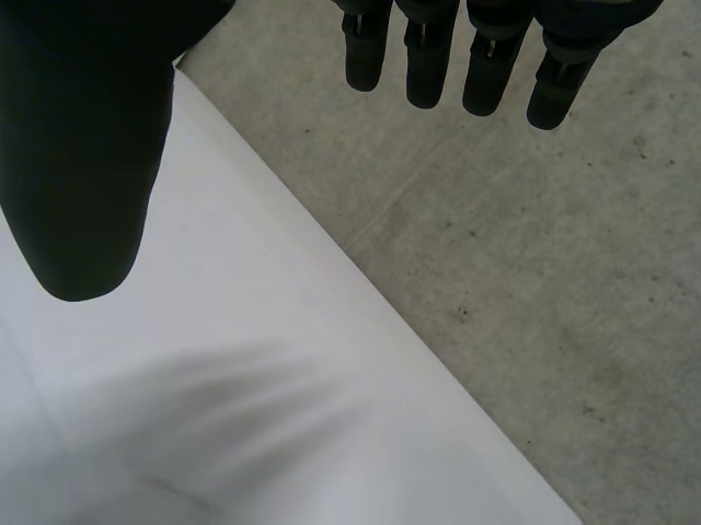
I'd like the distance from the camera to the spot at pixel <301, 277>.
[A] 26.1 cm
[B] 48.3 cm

[B] 48.3 cm

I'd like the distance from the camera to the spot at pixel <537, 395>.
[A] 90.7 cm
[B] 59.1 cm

[B] 59.1 cm

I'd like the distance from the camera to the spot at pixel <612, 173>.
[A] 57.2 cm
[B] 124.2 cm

[A] 57.2 cm

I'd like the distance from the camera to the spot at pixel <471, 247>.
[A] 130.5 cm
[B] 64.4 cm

[B] 64.4 cm

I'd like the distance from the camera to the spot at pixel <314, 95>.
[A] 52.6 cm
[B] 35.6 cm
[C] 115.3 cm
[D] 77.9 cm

[D] 77.9 cm

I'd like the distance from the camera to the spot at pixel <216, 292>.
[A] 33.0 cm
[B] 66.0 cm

[A] 33.0 cm

